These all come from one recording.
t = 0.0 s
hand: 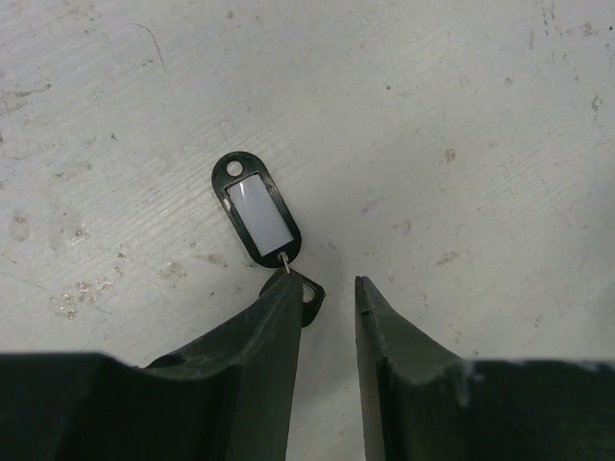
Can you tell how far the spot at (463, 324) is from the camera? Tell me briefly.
The spot at (463, 324) sits about 17.8 centimetres away.
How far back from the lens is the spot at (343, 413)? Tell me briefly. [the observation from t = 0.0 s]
Maybe 17.4 centimetres.
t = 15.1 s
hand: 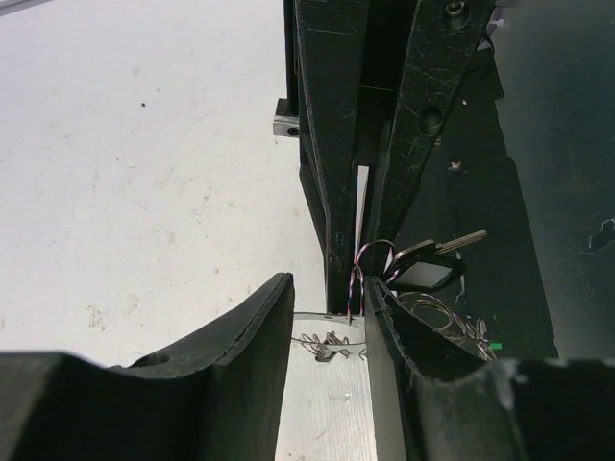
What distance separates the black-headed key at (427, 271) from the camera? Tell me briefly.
Roughly 16.6 centimetres from the viewpoint.
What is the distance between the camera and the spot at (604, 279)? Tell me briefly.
About 34.6 centimetres.
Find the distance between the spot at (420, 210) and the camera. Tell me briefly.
Roughly 41.4 centimetres from the viewpoint.
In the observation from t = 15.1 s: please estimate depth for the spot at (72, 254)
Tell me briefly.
53.6 centimetres or so.
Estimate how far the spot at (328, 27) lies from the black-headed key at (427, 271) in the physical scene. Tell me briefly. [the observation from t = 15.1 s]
My estimate is 9.7 centimetres.
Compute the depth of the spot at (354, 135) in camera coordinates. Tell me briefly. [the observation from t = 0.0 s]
17.1 centimetres, roughly.
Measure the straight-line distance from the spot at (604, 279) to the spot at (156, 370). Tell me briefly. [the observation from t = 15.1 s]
The distance is about 40.2 centimetres.
